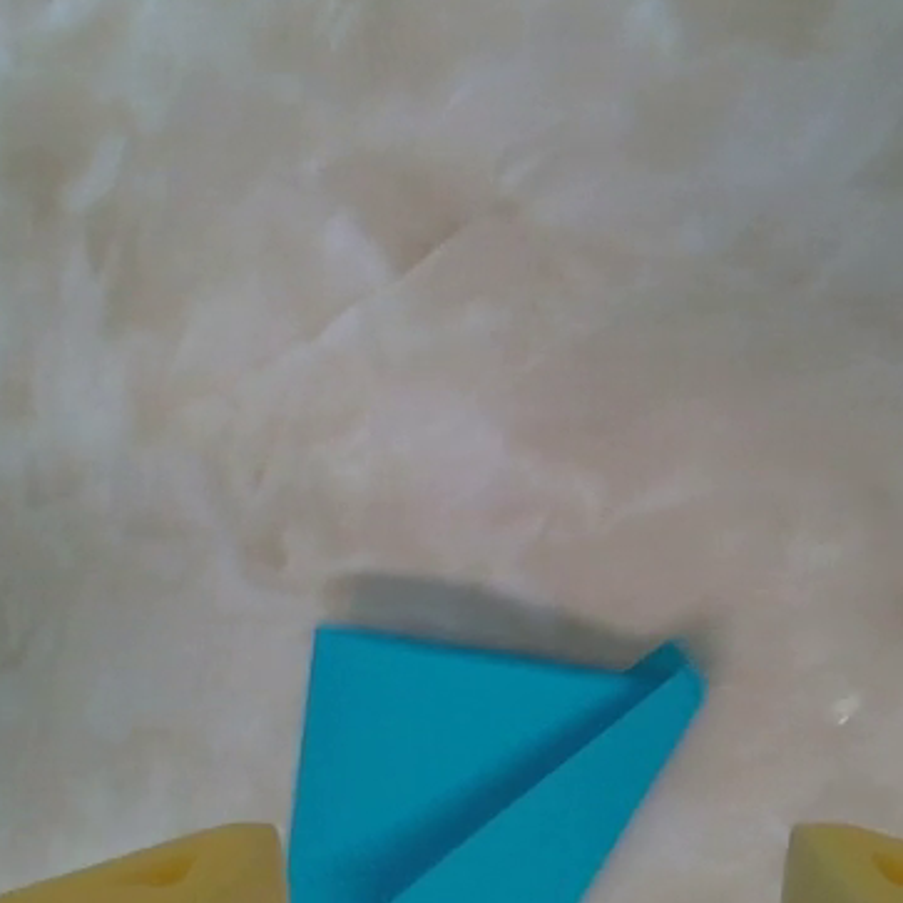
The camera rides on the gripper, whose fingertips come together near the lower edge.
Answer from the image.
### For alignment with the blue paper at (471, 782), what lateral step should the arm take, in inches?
Left: 0.5 inches

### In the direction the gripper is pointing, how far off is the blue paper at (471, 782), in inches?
3.4 inches

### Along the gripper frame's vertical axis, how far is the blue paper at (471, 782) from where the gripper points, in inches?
Down: 2.6 inches

